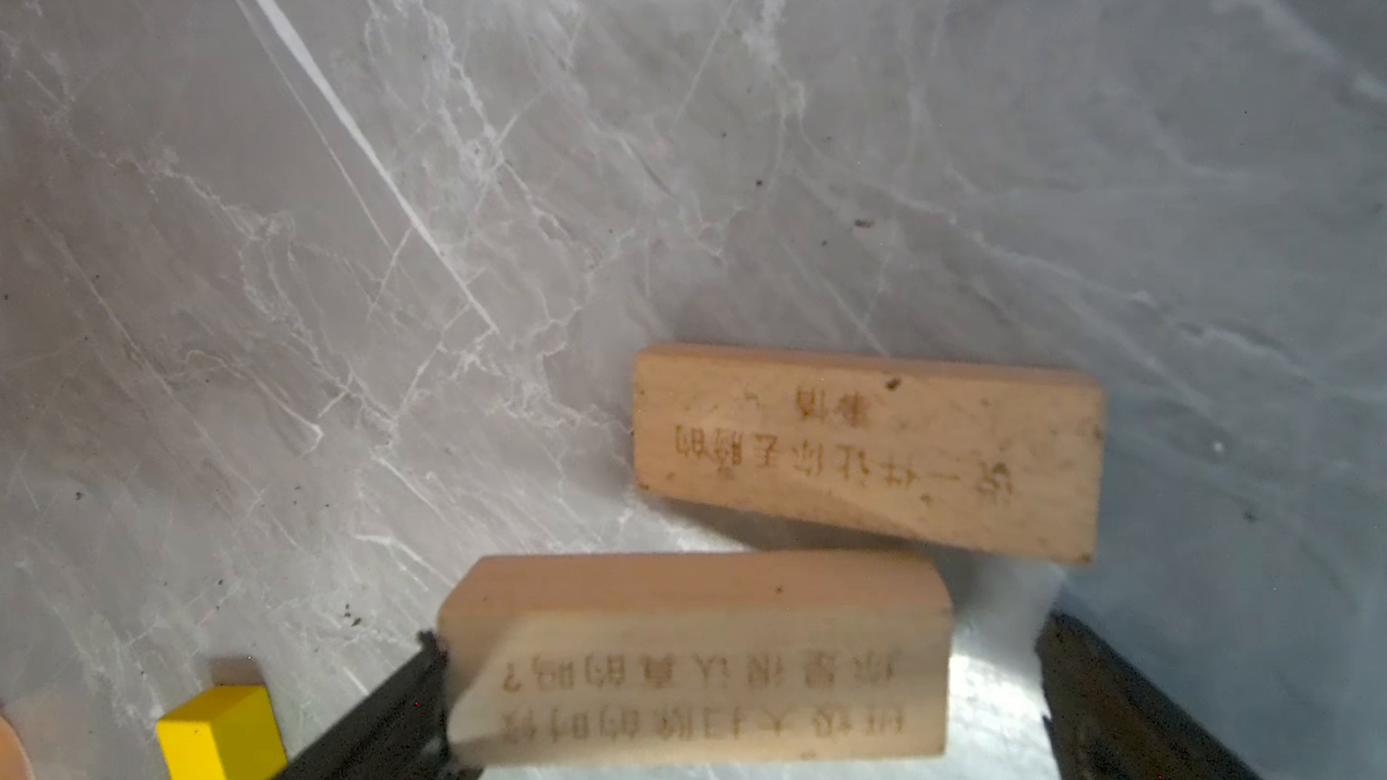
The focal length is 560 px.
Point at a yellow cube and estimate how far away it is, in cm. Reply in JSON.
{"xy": [222, 747], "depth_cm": 16.5}
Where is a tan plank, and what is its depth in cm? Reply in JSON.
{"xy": [911, 449], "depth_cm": 8.6}
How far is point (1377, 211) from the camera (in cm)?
7.6
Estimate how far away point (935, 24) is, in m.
0.09
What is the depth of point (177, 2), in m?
0.15
